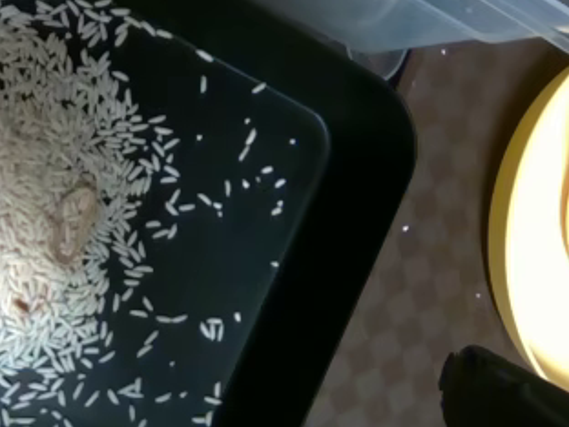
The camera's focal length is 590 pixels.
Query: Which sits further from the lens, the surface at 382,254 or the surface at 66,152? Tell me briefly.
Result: My answer is the surface at 382,254.
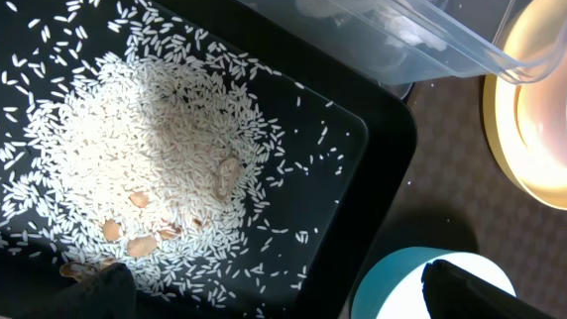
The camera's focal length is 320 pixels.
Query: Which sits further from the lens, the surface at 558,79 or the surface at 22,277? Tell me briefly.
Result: My answer is the surface at 558,79.
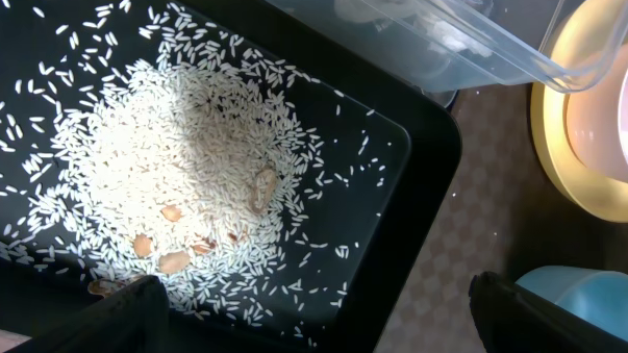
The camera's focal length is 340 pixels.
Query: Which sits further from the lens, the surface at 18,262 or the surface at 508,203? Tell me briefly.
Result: My answer is the surface at 508,203.
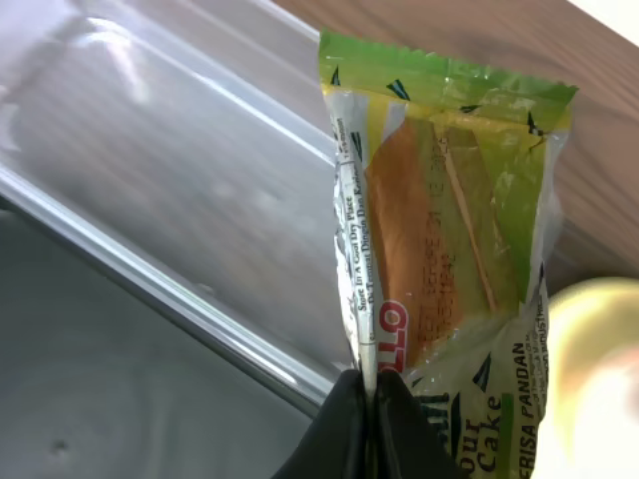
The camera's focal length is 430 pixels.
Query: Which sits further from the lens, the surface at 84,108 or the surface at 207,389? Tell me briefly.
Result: My answer is the surface at 84,108.
